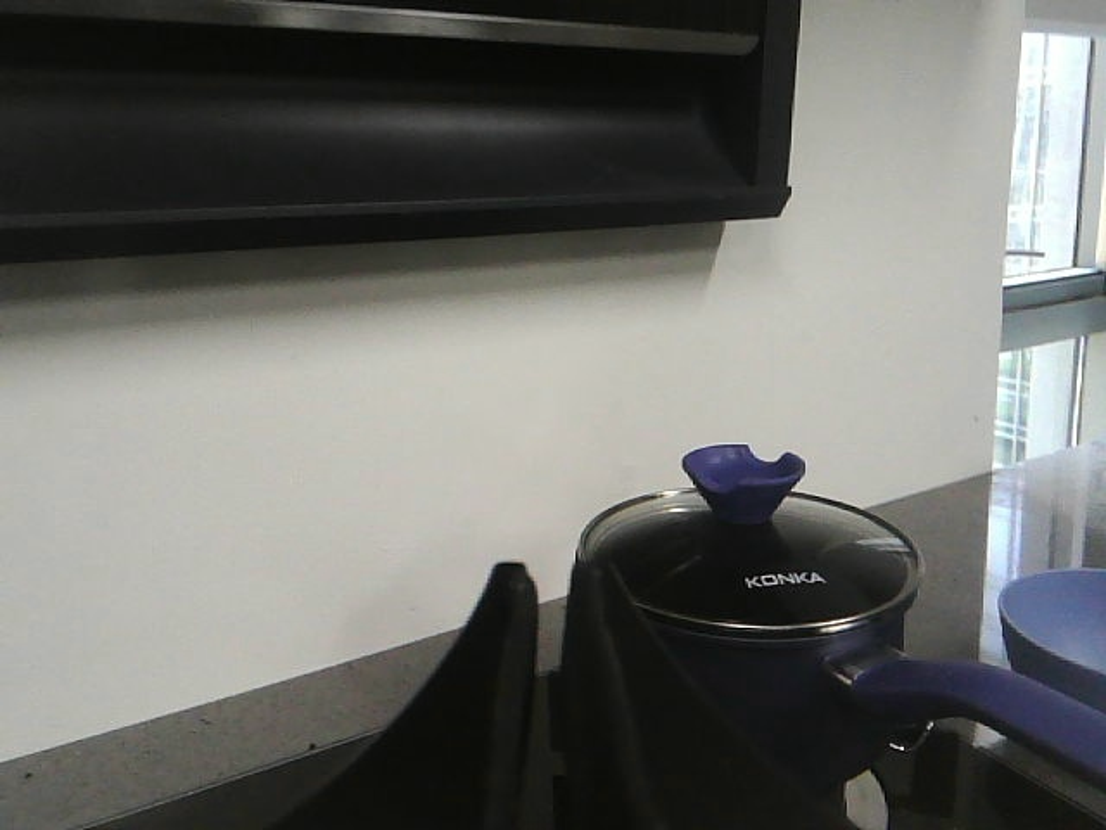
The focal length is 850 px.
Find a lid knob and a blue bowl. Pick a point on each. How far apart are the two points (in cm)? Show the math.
Lid knob: pixel (743, 488), depth ~ 41.4 cm
Blue bowl: pixel (1055, 609), depth ~ 55.8 cm
Difference across the image ~ 25.2 cm
Depth difference = 55.8 - 41.4 = 14.4 cm
Straight-line distance = sqrt(difference across the image**2 + depth difference**2) = sqrt(25.2**2 + 14.4**2) = 29.0 cm
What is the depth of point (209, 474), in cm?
53.9
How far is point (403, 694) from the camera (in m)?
0.572
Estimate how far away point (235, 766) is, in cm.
50.8
